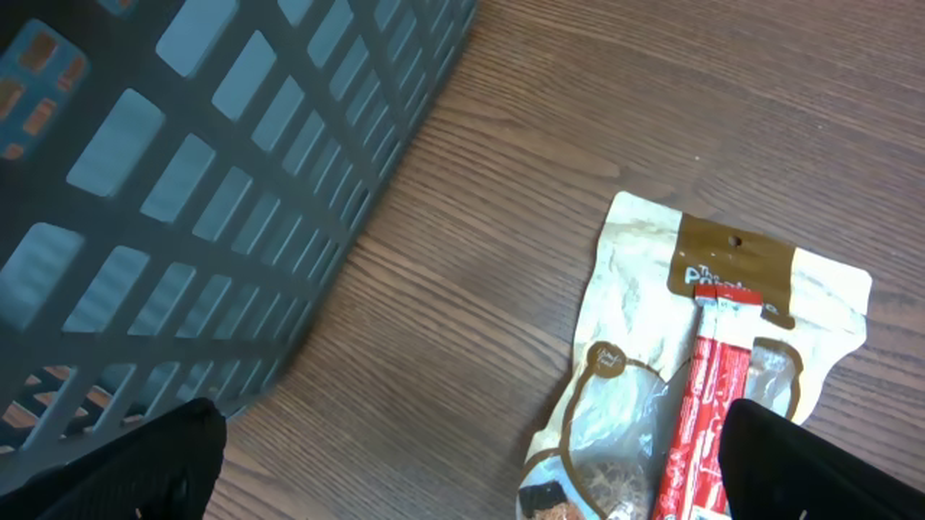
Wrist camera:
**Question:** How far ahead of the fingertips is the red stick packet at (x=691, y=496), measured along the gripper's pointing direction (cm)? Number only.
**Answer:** 9

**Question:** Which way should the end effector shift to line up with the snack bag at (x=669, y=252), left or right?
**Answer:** right

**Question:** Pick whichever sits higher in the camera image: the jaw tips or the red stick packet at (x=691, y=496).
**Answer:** the jaw tips

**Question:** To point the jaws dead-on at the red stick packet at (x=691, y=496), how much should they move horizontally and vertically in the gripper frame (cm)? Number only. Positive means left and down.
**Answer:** -11, 14

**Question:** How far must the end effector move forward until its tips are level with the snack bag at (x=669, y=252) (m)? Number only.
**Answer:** 0.19

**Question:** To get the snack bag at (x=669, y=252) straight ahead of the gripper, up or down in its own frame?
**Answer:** down

